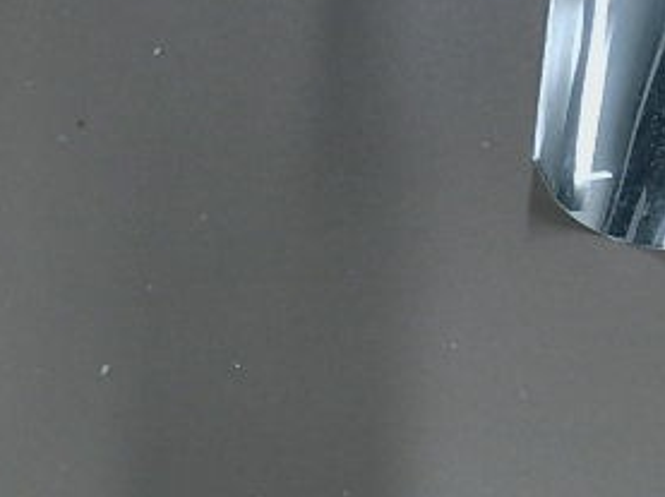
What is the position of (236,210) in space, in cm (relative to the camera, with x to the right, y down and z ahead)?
(-3.0, -1.2, 36.1)

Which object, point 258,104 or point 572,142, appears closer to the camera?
point 572,142

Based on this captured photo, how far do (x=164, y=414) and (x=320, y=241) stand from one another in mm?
75

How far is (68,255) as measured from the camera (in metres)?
0.369

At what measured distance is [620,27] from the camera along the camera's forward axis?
320mm

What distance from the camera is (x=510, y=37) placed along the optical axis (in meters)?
0.350

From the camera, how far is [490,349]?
34.5 centimetres

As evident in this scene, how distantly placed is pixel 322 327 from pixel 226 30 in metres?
0.100

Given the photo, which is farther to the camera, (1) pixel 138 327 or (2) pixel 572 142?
(1) pixel 138 327

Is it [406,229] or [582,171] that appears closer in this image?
[582,171]

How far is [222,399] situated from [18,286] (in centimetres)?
7.6

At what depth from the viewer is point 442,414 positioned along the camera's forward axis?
34.6 cm

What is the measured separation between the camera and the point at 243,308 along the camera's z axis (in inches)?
14.12

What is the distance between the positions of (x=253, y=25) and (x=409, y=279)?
95 mm

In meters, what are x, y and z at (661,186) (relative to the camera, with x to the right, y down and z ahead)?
(0.097, -0.019, 0.322)

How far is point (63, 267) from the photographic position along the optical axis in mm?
369

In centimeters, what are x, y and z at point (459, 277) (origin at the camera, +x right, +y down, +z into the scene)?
(4.0, 0.9, 34.8)

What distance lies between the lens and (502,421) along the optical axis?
13.49 inches

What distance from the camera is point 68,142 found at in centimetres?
37.1

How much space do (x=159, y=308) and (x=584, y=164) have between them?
0.142 m

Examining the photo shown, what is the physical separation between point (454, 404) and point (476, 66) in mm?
107
